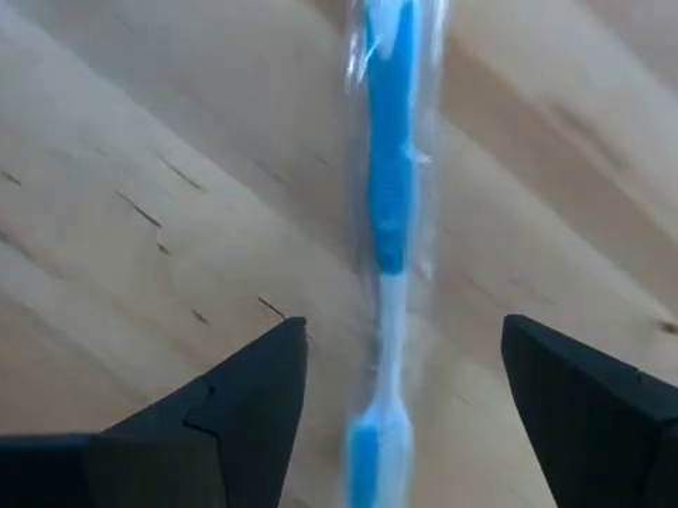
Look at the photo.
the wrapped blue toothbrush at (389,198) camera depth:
101 millimeters
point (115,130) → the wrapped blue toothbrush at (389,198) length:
62 millimeters
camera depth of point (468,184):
103 millimeters
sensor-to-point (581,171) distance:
102 millimeters
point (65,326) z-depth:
109 millimeters
